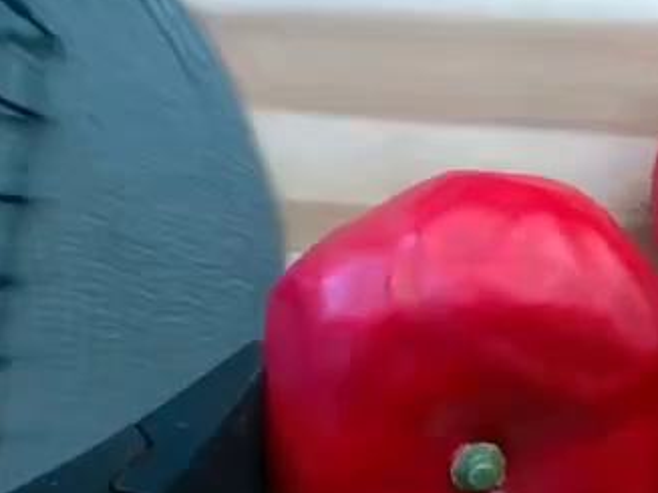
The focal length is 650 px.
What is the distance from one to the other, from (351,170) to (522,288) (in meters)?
0.141

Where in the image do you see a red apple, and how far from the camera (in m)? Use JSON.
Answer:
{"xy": [477, 423], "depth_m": 0.078}

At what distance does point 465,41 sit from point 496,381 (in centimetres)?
16.1

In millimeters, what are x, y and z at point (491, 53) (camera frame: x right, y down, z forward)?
(54, -64, 211)

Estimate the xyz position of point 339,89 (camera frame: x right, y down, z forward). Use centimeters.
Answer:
(0.4, -5.1, 21.5)

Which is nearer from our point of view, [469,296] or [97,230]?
[469,296]

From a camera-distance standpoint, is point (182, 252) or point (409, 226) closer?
point (409, 226)

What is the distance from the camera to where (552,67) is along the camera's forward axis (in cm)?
20.9

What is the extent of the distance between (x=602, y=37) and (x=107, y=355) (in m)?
0.193

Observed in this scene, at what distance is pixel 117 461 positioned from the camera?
6.6cm

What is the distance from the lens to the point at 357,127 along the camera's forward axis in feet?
0.703

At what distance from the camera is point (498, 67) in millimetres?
210

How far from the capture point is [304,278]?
0.089 metres

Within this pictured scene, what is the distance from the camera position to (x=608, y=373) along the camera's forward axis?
0.251 feet

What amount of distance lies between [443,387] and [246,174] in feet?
0.492

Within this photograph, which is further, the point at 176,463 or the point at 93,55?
the point at 93,55

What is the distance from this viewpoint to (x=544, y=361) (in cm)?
7.6

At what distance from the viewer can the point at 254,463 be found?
0.282 feet
